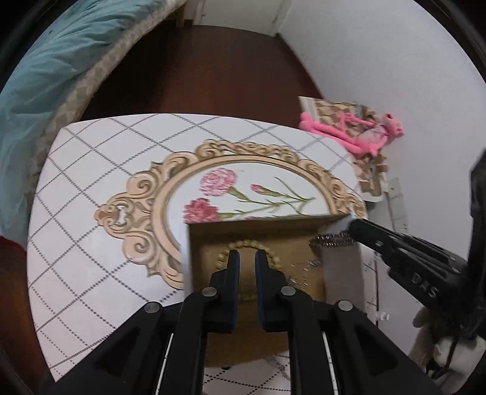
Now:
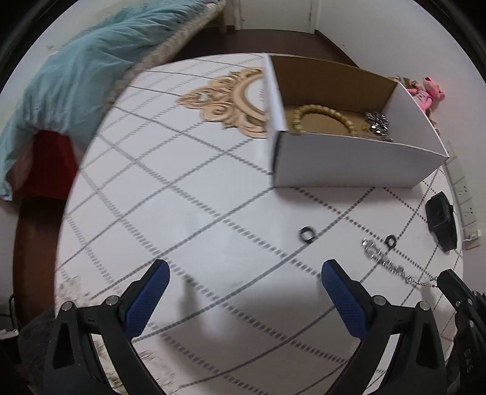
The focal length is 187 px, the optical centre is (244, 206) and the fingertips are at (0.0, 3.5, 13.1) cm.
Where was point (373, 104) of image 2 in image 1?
[311, 227]
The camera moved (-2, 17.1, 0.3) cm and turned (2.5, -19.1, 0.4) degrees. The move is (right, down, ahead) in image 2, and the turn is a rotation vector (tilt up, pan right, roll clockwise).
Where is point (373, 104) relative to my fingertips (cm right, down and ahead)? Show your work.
In image 1: (311, 227)
Lens distortion: too large to triangulate
Depth ≈ 17.8 cm
Right of the camera ≈ 17.4 cm
Down from the camera ≈ -13.7 cm
Offset = (right, down, depth) - fingertips = (17.4, -13.7, 17.8) - (0.0, 3.5, 13.1) = (17.4, -17.2, 4.7) cm
Is that point where the fingertips would close? no
